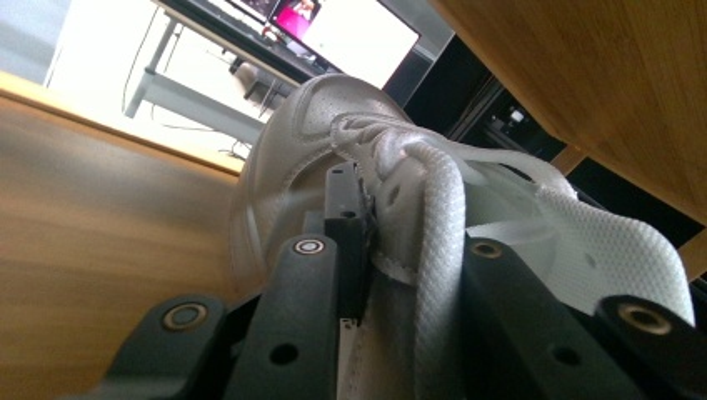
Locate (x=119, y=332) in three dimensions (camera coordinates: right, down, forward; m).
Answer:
(-0.082, 0.047, 0.126)

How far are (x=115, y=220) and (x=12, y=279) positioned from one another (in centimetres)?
4.7

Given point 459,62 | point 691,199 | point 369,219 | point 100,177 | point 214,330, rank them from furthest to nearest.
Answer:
point 459,62
point 691,199
point 100,177
point 369,219
point 214,330

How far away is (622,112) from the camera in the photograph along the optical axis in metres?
0.200

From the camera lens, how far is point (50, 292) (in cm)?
12.2

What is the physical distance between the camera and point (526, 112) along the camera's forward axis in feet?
4.462

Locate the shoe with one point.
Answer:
(334, 125)

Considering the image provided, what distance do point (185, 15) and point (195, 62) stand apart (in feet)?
3.114

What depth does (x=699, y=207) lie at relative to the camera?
251 millimetres

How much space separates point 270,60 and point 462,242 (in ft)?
3.450

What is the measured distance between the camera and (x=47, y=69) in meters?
1.290

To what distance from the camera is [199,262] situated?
6.85 inches

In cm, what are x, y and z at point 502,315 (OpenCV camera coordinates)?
(2.4, 1.9, 5.8)

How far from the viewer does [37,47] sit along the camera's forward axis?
4.076 ft

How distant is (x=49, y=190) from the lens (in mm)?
154

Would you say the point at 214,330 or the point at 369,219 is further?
the point at 369,219

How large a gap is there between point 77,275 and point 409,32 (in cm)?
177.1

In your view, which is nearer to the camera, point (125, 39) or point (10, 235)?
point (10, 235)
